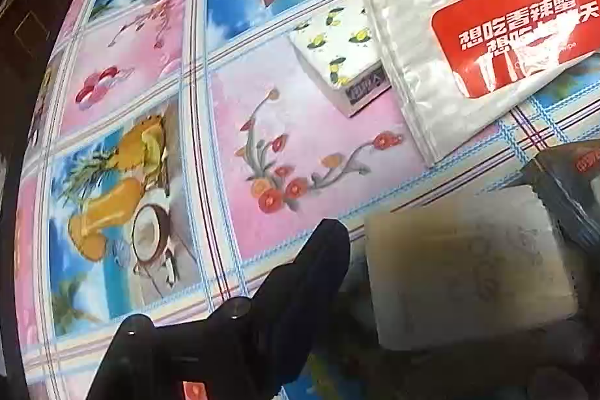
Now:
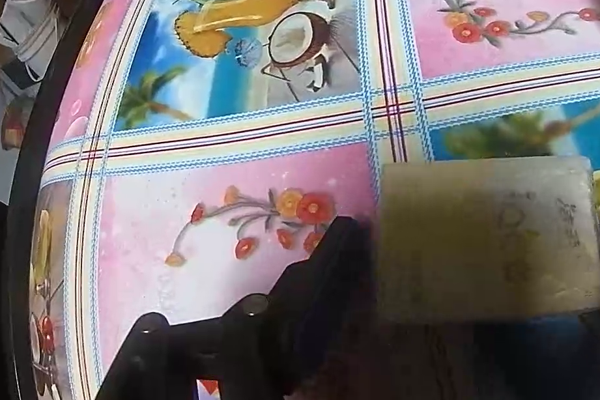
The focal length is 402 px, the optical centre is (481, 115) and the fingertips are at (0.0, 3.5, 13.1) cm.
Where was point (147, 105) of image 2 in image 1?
[70, 312]
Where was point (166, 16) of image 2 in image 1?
[60, 222]
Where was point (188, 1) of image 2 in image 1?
[72, 203]
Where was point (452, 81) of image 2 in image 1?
[264, 258]
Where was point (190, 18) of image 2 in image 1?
[77, 221]
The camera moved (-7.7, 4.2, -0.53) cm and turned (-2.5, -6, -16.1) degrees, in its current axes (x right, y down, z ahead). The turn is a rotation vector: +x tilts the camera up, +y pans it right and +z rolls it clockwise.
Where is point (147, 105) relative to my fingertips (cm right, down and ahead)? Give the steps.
Same point in image 1: (70, 312)
Lens distortion: too large to triangulate
Estimated depth ≈ 14.0 cm
Right of the camera ≈ -15.7 cm
Down from the camera ≈ -0.4 cm
From the fingertips = (right, down, depth) − fingertips = (-15.7, -0.4, 14.0) − (0.0, 3.5, 13.1) = (-15.7, -3.9, 0.9) cm
Is that point where the fingertips would close? no
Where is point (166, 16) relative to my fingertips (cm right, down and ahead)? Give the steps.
Same point in image 1: (60, 222)
Lens distortion: too large to triangulate
Estimated depth ≈ 16.9 cm
Right of the camera ≈ -17.8 cm
Down from the camera ≈ -5.6 cm
From the fingertips = (right, down, depth) − fingertips = (-17.8, -5.6, 16.9) − (0.0, 3.5, 13.1) = (-17.8, -9.1, 3.8) cm
Is that point where the fingertips would close? no
